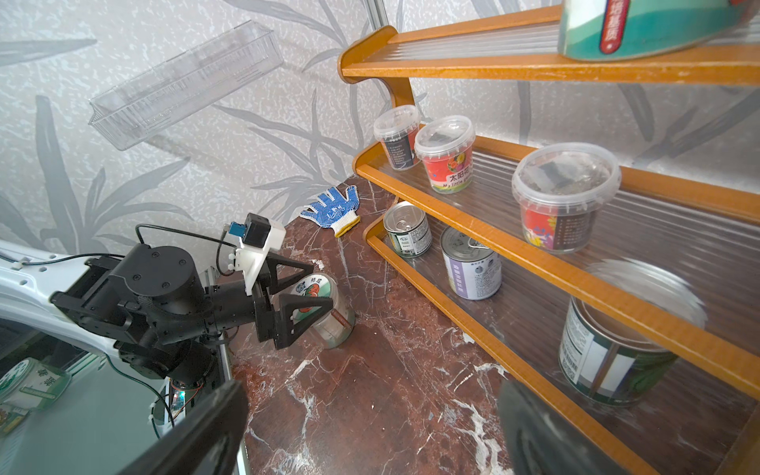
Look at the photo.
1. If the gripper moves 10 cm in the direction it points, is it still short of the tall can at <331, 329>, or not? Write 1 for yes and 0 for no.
1
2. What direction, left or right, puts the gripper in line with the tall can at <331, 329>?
Left.
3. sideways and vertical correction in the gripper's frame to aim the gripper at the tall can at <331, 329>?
Left by 6.5 cm / down by 21.0 cm.
